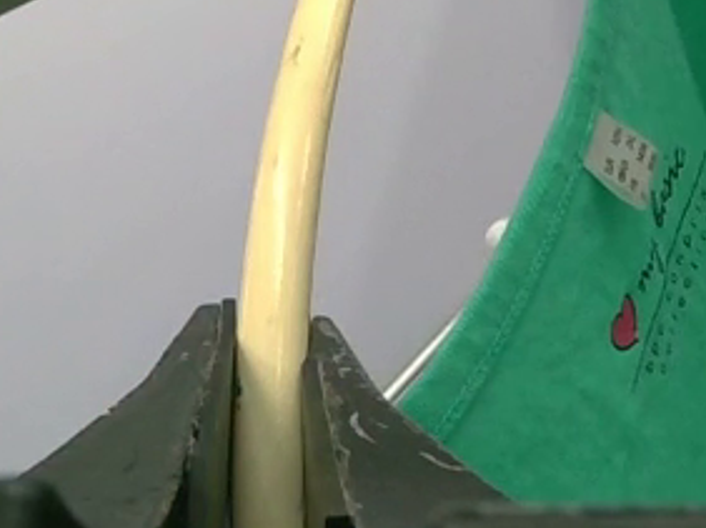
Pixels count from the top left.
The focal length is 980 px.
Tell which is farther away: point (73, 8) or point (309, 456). point (73, 8)
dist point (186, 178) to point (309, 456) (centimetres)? 75.8
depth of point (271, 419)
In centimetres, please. 12.1
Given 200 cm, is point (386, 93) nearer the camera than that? Yes
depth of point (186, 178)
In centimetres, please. 85.0
